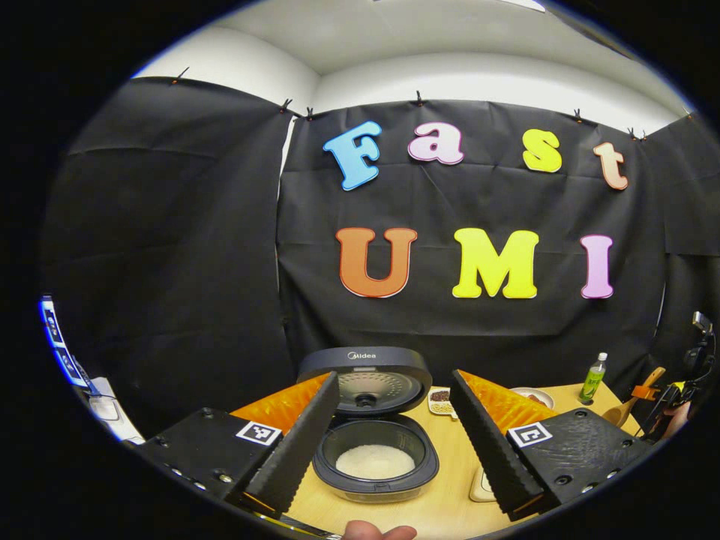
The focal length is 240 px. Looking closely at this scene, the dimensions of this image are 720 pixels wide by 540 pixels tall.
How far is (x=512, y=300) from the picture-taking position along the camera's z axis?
0.74 m

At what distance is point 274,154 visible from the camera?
2.978ft

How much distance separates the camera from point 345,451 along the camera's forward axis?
37.0 cm

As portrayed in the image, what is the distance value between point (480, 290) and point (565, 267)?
1.153ft

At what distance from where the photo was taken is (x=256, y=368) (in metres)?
0.87

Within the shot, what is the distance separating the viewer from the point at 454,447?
392 mm

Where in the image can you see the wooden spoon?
(618, 414)

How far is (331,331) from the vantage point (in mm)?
947

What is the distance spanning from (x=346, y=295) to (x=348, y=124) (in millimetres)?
836

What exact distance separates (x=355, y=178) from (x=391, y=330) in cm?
68.9

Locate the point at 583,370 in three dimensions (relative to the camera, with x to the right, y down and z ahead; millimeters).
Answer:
(873, 474, 567)

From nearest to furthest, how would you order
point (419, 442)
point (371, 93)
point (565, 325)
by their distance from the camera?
point (419, 442) < point (565, 325) < point (371, 93)

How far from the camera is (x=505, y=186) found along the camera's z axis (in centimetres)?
71.3

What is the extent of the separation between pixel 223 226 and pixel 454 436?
3.440 ft

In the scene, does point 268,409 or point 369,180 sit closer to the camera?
point 268,409

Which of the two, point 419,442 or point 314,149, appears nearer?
point 419,442

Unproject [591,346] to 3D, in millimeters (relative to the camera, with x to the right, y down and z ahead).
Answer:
(874, 348, 554)

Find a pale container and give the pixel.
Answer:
(482, 486)

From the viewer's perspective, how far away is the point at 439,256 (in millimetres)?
819

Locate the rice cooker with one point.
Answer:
(376, 457)
